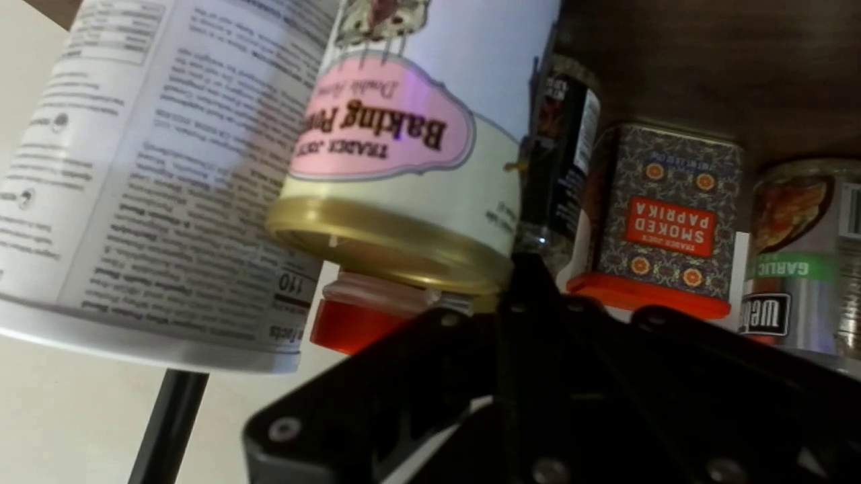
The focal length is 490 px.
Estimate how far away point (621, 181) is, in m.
0.23
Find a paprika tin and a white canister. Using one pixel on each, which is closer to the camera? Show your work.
Paprika tin: pixel (668, 232), depth: about 21.8 cm
White canister: pixel (399, 204), depth: about 11.0 cm
Compare the depths: 11.0 < 21.8
Closer: white canister
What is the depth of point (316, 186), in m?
0.12
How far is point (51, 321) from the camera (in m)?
0.12
